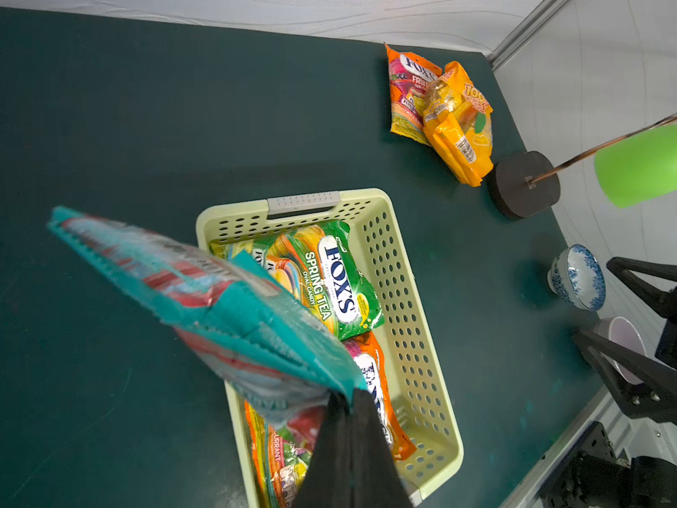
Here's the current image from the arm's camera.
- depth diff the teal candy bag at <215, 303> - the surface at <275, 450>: -20 cm
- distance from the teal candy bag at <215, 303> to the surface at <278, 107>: 38 cm
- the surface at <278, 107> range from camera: 40 cm
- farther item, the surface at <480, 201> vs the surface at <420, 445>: The surface at <480, 201>
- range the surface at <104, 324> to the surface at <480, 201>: 56 cm
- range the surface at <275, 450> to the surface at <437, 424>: 18 cm
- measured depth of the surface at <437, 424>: 32 cm
